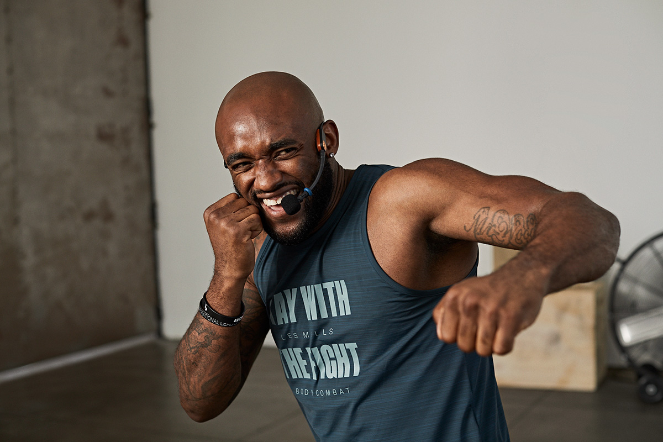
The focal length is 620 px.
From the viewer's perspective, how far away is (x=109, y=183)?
5367 millimetres

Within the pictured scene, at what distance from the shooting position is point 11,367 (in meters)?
4.55

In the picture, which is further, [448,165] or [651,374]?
[651,374]

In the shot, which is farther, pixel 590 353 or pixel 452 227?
pixel 590 353

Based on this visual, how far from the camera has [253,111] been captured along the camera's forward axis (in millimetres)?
1372

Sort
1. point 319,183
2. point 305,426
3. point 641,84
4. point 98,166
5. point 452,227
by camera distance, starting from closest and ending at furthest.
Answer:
point 452,227
point 319,183
point 305,426
point 641,84
point 98,166

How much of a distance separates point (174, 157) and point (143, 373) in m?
1.99

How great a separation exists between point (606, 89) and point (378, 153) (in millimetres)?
1601

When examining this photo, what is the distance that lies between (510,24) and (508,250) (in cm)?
150

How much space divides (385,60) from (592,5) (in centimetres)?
143

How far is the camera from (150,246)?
5707 millimetres

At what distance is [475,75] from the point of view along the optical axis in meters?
4.24

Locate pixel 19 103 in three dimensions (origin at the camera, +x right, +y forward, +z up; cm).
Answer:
(-233, 463, 88)

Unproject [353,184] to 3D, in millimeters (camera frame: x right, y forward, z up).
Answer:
(52, 1425, 83)

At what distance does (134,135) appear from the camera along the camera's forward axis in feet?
18.3

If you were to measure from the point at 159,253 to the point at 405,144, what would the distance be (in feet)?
8.50

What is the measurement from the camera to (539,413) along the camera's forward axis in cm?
318

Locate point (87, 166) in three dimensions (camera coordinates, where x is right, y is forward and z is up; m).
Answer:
(-2.04, 5.17, 0.46)

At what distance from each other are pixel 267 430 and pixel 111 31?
153 inches

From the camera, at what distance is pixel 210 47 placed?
5.26m

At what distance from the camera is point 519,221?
42.9 inches

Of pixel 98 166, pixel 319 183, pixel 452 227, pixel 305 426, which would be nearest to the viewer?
pixel 452 227
